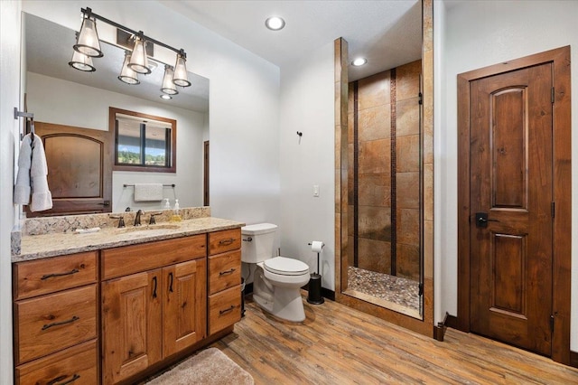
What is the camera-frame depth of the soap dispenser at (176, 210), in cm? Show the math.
Edges: (177, 198), (175, 222)
Actual size across the view: about 20.9 cm
Size in the image = sqrt((177 - 175)^2 + (222 - 198)^2) = 24 px
Focal length: about 250 px
Depth = focal length * actual size / size in the image = 250 * 20.9 / 24 = 217.7 cm
